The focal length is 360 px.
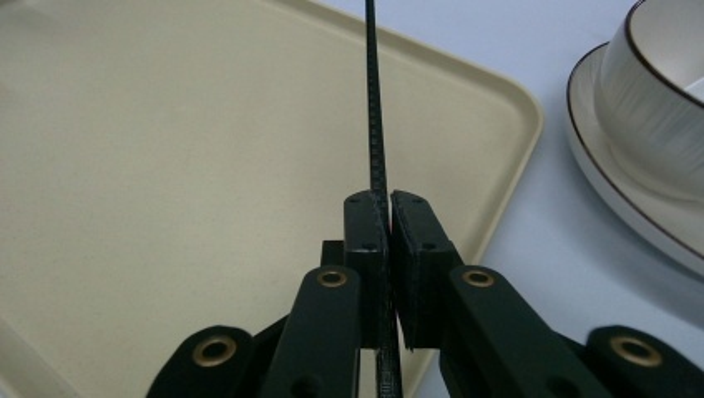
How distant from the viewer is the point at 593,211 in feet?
0.603

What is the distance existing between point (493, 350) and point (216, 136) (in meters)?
0.188

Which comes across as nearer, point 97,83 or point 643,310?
point 643,310

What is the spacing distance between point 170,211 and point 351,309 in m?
0.143

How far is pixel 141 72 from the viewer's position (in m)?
0.232

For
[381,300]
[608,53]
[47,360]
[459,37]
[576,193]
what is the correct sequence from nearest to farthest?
[381,300]
[47,360]
[608,53]
[576,193]
[459,37]

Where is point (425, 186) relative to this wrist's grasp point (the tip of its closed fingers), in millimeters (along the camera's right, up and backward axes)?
(30, 13, -74)

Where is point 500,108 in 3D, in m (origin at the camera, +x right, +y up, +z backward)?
(0.092, 0.055, -0.221)

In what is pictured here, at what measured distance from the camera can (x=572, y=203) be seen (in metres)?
0.187

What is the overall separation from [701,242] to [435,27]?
0.687ft

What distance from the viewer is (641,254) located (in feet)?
0.558

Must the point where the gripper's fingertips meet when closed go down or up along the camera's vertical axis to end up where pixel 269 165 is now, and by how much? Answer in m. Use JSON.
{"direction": "up", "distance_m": 0.024}

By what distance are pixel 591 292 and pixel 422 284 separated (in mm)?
126

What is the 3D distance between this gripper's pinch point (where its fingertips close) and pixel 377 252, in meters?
0.036

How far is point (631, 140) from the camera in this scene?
15.8cm

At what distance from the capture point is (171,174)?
18.7 centimetres

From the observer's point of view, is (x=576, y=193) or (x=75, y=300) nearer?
(x=75, y=300)

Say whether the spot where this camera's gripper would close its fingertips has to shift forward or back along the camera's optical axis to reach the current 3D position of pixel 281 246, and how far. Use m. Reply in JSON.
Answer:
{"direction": "forward", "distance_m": 0.053}

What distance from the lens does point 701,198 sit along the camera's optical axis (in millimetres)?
153

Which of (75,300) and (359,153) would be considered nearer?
(75,300)

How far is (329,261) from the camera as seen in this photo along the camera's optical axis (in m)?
0.087

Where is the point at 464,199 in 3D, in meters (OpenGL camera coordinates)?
(0.057, -0.001, -0.183)

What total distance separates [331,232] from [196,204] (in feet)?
0.224

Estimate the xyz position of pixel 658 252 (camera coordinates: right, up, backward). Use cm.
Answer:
(14.6, -2.6, -17.0)

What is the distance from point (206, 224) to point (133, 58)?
148mm

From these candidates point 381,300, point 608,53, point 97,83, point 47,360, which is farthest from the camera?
point 97,83

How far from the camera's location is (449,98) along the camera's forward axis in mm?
225
